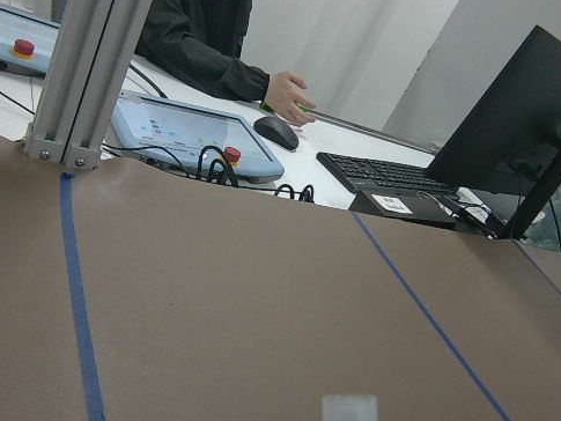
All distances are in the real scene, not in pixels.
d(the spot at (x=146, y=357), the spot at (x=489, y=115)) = 0.675 m
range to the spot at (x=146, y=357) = 0.345 m
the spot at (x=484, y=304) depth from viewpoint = 0.586 m
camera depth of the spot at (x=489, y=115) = 0.822 m
